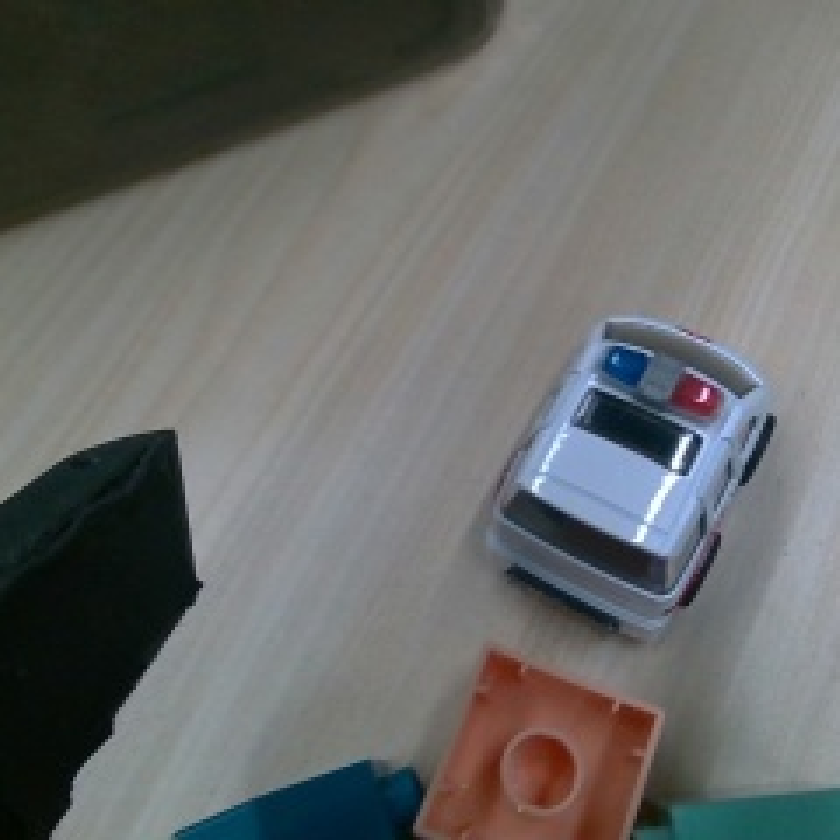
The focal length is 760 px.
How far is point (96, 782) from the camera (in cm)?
14.7
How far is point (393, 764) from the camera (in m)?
0.145
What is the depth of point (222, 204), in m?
0.207
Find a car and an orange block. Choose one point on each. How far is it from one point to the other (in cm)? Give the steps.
Car: at (635, 470), depth ≈ 13.2 cm
Orange block: at (544, 761), depth ≈ 12.6 cm
Offset in the image plane ≈ 5.0 cm
Depth offset = 13.2 − 12.6 = 0.6 cm
Distance = √(offset in the image plane² + depth offset²) = √(5.0² + 0.6²) = 5.0 cm
